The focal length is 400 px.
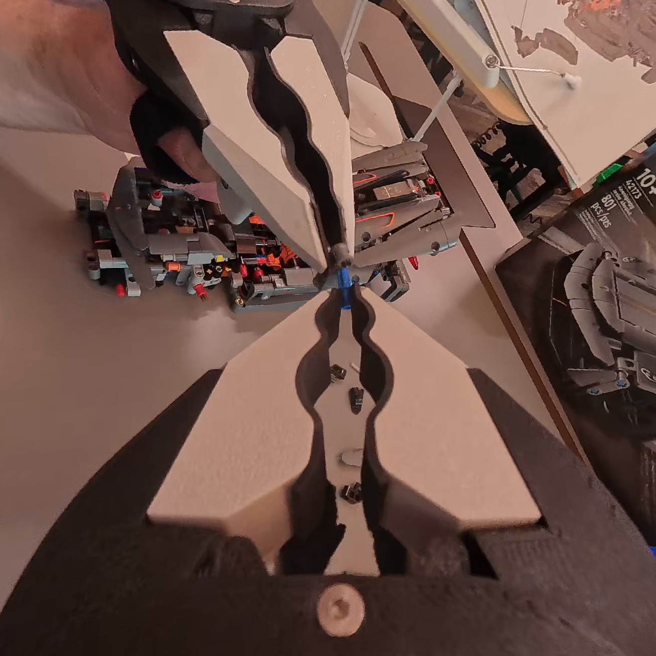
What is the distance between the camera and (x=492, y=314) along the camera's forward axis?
512 mm

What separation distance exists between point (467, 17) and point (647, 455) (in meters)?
0.490

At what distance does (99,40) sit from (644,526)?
617 mm

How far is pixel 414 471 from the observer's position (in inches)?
2.76

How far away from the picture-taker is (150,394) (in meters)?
0.271

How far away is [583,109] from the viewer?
395 millimetres

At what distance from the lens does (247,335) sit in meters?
0.327

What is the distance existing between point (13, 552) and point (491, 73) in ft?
1.667

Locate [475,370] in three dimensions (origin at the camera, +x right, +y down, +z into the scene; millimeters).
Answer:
(35, 10, 94)

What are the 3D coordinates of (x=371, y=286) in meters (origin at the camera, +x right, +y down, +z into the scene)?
(0.047, -0.043, 0.425)

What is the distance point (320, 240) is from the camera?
15.3cm

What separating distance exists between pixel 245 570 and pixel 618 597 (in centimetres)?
5.1

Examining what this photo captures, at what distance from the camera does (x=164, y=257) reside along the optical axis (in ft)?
0.914

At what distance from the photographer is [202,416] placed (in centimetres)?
8.2

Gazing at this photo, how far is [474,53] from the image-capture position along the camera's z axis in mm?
381

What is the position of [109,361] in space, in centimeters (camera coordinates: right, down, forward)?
(-14.0, 2.2, 26.9)
